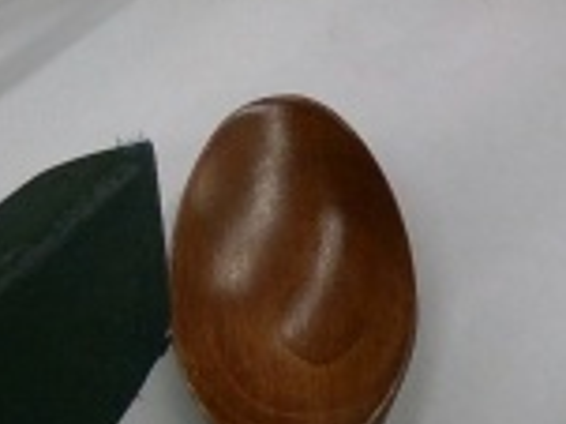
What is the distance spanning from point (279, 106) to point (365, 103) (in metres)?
0.029

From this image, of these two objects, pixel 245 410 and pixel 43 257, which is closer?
pixel 43 257

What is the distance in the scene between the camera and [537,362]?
142 mm

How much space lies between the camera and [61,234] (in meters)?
0.078

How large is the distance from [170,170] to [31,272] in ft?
0.339

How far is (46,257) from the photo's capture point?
0.249 feet

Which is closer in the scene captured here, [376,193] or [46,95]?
[376,193]

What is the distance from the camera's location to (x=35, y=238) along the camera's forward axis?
7.7 centimetres

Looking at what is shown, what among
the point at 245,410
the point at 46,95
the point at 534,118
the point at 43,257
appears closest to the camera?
the point at 43,257

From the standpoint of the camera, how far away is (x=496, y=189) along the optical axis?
16.2 cm

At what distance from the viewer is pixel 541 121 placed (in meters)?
0.170

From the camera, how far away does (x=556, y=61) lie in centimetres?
17.8

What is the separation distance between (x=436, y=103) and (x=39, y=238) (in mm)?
117

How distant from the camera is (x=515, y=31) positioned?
185 mm

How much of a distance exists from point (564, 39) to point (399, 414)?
97mm

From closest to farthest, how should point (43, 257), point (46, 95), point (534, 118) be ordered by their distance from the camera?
point (43, 257) < point (534, 118) < point (46, 95)

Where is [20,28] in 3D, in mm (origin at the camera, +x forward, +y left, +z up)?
(205, 60, 44)

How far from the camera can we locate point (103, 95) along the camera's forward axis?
19.1cm

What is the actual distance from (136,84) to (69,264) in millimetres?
118

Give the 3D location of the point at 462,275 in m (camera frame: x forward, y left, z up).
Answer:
(0.153, -0.034, -0.012)

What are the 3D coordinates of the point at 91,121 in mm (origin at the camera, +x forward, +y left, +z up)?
(187, 40, 20)

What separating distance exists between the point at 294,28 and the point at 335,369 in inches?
3.51

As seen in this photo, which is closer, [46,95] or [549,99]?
[549,99]
